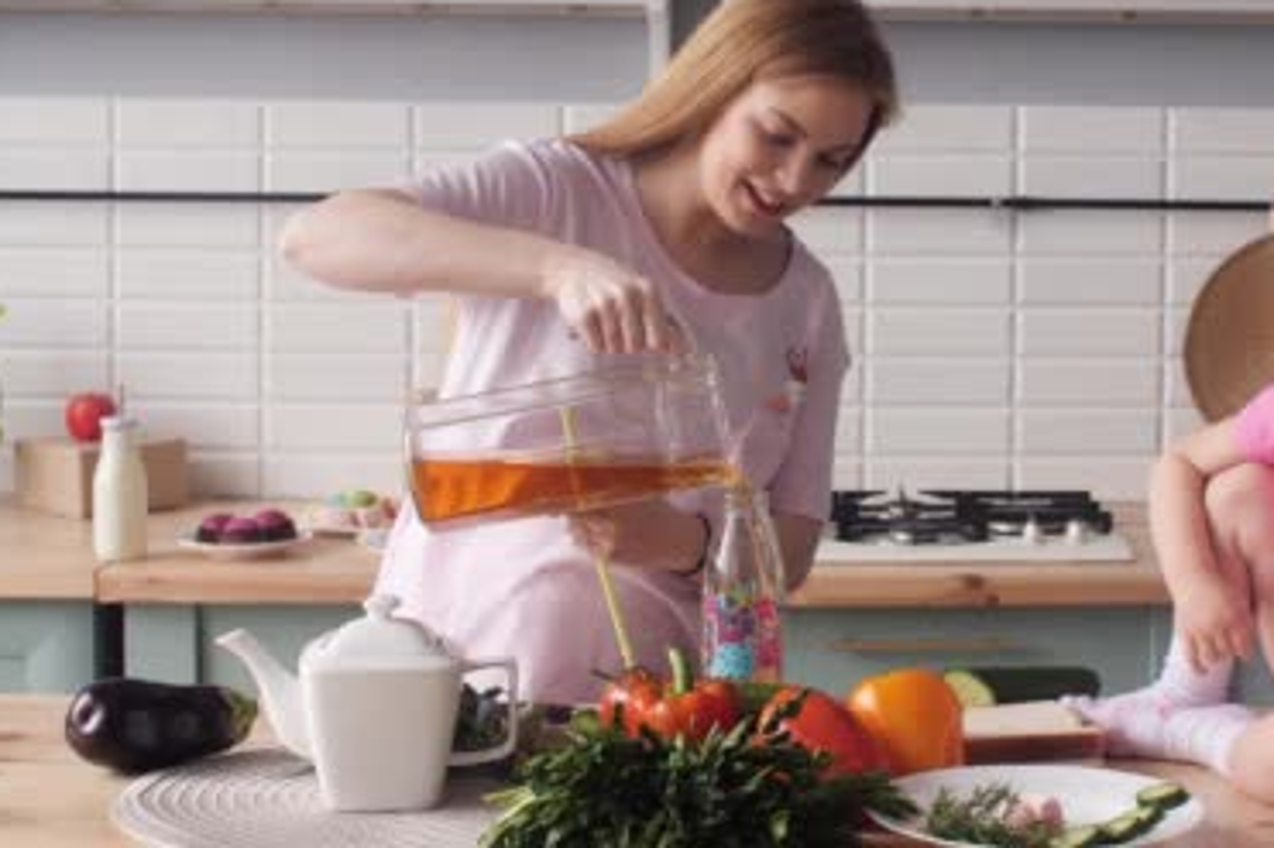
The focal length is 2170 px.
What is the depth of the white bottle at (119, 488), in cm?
302.3
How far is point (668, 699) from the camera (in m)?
1.48
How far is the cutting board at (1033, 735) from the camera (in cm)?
175.5
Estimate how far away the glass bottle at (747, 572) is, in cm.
170.1
